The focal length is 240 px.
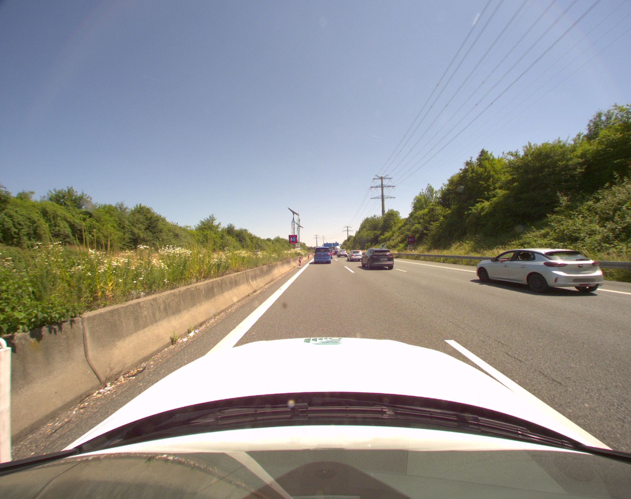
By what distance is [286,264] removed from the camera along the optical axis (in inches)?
688

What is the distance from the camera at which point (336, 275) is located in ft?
45.6

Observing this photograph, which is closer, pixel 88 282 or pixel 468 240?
pixel 88 282

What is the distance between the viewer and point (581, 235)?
602 inches

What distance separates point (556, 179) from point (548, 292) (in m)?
20.7

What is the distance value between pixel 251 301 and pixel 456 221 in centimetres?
3309

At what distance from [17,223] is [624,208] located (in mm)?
44293

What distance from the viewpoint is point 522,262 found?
8.34m

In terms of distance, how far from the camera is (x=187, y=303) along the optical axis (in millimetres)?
4692

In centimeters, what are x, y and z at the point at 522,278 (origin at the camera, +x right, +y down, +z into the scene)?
(714, 105, 832)

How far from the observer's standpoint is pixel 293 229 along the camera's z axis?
32.4 meters

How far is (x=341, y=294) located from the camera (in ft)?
26.7

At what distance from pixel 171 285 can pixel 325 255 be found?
21.3 metres

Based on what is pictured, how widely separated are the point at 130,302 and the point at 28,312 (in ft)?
4.36

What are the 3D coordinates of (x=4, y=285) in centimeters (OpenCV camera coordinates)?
(-294, 35, 220)

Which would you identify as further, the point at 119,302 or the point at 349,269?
the point at 349,269

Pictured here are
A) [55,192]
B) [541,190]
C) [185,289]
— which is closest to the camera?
[185,289]

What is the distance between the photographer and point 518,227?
76.9ft

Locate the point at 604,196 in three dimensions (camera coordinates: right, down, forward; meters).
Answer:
(20.38, -3.64, 16.91)

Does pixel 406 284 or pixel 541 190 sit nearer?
pixel 406 284

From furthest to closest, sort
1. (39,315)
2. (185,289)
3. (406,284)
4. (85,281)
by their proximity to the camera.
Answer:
(406,284) → (185,289) → (85,281) → (39,315)

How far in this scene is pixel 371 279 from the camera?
11.8m

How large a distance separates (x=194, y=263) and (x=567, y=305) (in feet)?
30.7
